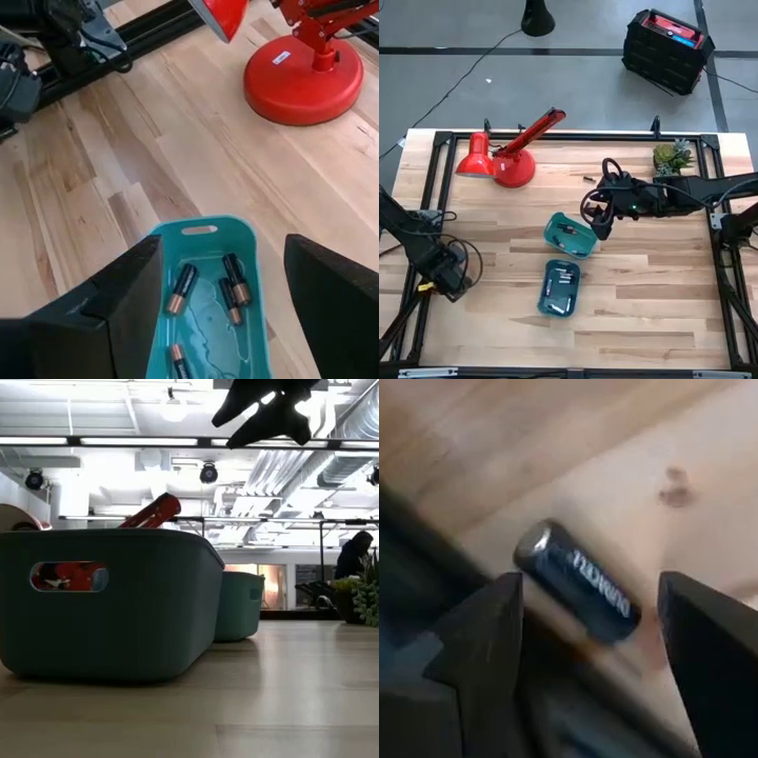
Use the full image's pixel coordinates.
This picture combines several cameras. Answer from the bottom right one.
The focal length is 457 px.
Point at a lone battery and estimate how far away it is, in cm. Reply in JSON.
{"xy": [577, 581], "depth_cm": 11.1}
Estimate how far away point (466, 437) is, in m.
0.101
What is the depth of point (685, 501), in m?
0.104
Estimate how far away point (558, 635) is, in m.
0.132
